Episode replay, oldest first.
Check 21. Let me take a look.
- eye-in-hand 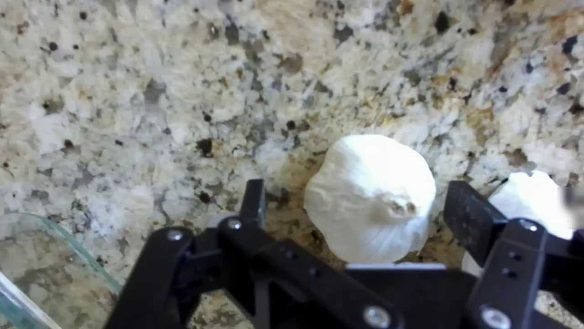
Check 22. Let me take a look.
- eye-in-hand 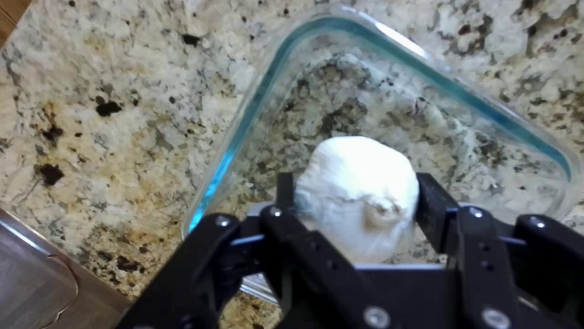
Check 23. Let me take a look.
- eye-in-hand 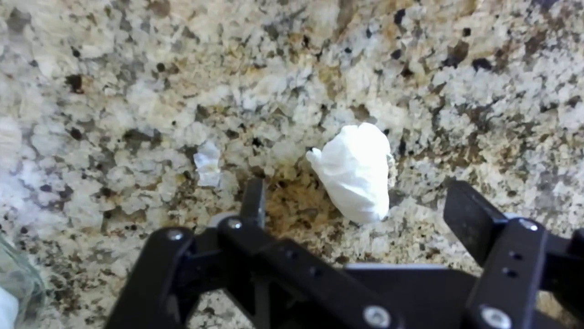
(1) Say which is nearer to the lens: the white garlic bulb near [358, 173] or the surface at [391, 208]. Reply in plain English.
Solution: The white garlic bulb near [358, 173].
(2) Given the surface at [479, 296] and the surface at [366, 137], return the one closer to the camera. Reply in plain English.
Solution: The surface at [479, 296] is in front.
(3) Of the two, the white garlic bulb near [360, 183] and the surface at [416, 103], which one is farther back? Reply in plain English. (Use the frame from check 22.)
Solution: The surface at [416, 103] is farther.
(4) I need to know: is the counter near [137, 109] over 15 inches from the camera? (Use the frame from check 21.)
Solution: No
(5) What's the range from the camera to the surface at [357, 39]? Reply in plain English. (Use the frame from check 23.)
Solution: I'd say 7.3 inches.
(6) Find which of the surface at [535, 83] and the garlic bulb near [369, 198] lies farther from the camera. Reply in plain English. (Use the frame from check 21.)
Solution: The surface at [535, 83] is the more distant one.
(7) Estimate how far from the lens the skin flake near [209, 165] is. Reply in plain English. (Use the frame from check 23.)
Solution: The camera is 7.9 inches from the skin flake near [209, 165].
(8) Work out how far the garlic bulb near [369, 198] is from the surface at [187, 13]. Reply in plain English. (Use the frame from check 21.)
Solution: 4.6 inches
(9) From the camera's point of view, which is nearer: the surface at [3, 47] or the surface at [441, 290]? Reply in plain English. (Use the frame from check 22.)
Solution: The surface at [441, 290], it seems.
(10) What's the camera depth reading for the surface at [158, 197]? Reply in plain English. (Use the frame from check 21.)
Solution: About 7.2 inches from the camera.
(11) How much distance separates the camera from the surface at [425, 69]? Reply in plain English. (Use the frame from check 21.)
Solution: It's roughly 6.2 inches from the lens.
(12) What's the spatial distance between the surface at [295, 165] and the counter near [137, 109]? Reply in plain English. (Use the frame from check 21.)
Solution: My estimate is 3.4 inches.
